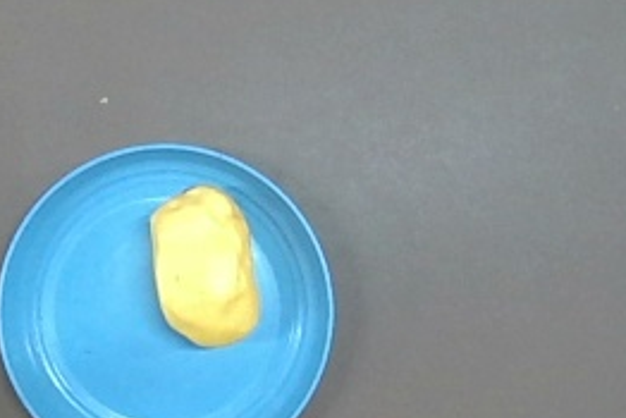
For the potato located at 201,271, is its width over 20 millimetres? yes
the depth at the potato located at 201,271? 51.1 centimetres
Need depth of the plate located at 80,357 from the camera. 55.7 centimetres
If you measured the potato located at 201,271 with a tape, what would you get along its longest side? 9.2 centimetres
